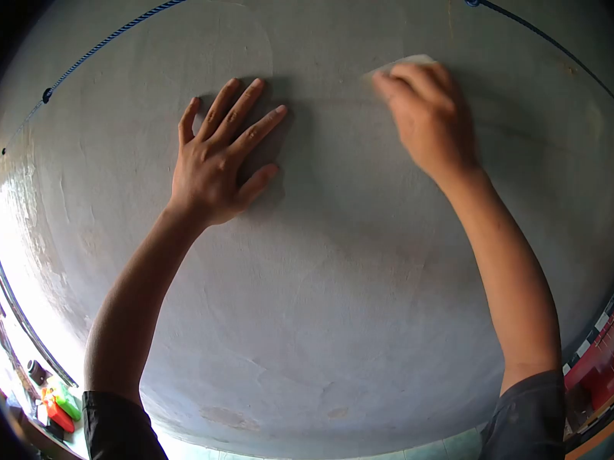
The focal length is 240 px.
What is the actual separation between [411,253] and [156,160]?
0.38 m

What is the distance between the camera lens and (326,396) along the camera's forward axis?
0.49 meters

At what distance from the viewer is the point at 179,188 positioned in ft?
0.81

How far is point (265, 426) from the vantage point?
624 millimetres

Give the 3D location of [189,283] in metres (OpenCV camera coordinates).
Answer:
(-0.193, 0.085, 0.346)

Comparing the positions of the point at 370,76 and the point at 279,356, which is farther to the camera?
the point at 279,356

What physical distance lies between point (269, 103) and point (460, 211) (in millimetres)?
241

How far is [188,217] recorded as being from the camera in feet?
0.80

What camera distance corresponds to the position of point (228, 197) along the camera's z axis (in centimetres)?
25.5

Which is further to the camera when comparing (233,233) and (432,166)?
(233,233)

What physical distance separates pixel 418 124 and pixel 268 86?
16.6 centimetres

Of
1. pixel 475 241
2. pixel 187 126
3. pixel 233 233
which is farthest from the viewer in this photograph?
pixel 233 233

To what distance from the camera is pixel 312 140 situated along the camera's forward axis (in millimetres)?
255

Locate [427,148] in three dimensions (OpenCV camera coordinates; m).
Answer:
(0.116, -0.082, 0.201)

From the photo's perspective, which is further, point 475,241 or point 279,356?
point 279,356

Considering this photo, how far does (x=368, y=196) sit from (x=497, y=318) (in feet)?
0.72

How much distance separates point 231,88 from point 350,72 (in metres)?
0.13

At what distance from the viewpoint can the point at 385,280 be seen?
0.33 m

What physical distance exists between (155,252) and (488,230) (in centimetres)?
35.4

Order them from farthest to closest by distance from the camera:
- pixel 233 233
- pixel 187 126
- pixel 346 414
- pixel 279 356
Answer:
pixel 346 414, pixel 279 356, pixel 233 233, pixel 187 126

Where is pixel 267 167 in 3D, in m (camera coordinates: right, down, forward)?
(-0.045, -0.071, 0.261)

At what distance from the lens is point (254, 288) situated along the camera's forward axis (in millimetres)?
345

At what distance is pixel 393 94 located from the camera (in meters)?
0.20
